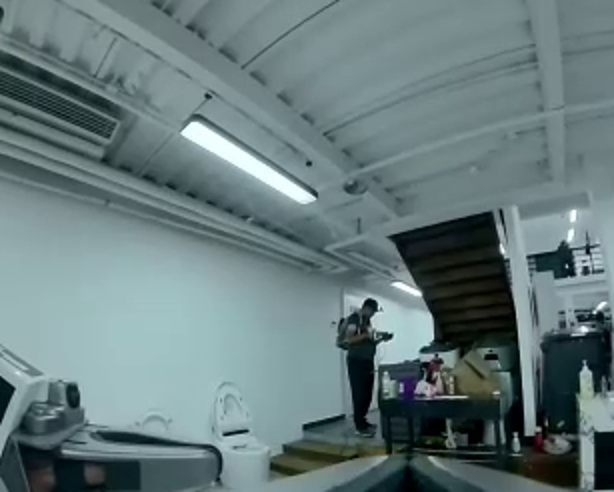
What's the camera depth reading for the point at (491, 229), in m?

Around 2.98 m.

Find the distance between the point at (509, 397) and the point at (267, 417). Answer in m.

Around 2.66 m.

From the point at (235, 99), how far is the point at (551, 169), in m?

Around 2.48 m.

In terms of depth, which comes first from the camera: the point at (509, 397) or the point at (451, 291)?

The point at (509, 397).

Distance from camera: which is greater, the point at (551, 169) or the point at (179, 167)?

The point at (179, 167).

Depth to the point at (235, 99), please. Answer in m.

Around 1.88 m.

